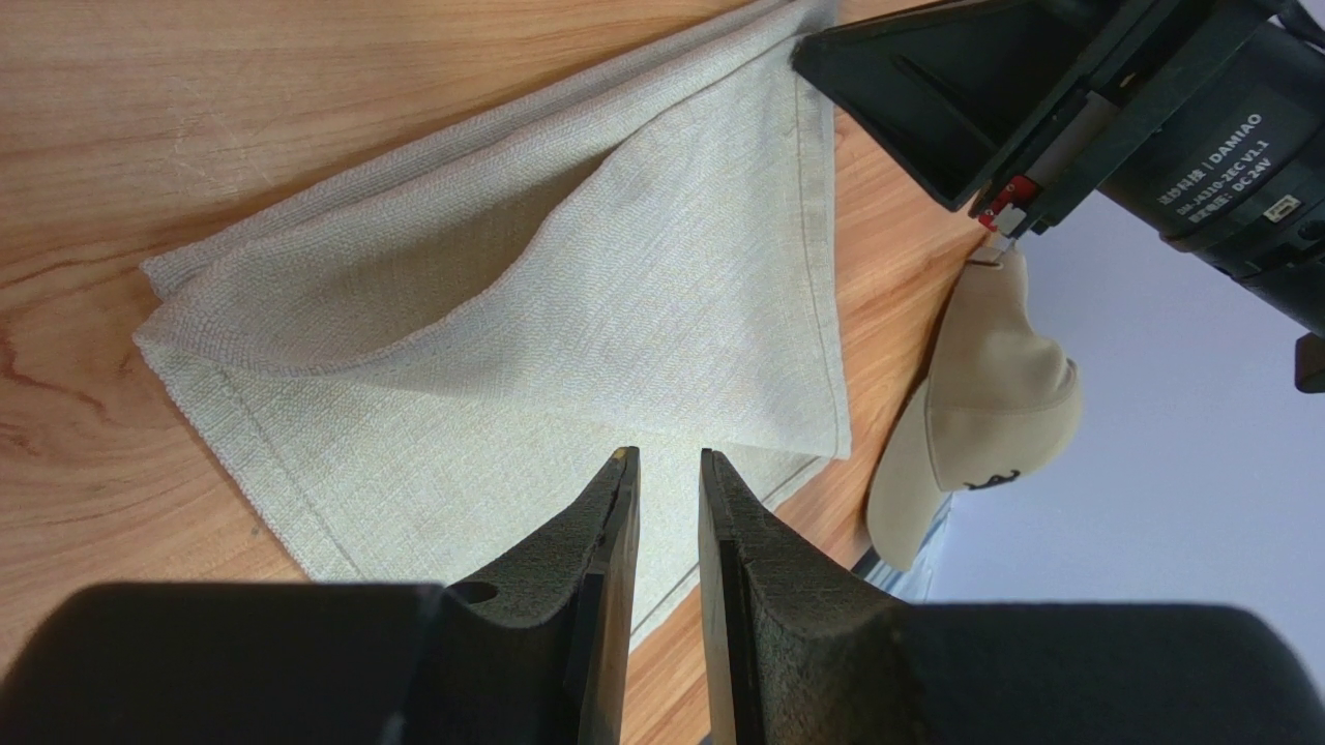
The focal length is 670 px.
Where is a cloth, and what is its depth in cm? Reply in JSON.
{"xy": [531, 298], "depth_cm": 19.8}
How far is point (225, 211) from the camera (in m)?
0.135
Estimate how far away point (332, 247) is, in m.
0.151
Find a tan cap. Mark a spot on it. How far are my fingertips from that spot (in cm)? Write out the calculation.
Where the fingertips would meet: at (668, 465), depth ≈ 14.9 cm
Tan cap: at (991, 415), depth ≈ 49.0 cm
Forward = object depth − fingertip depth = 49.0 − 14.9 = 34.1 cm
Right of the fingertips ≈ 23.4 cm
Down from the fingertips ≈ 0.7 cm
Distance = √(forward² + right² + down²) = √(34.1² + 23.4² + 0.7²) = 41.4 cm
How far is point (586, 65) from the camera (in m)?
0.191
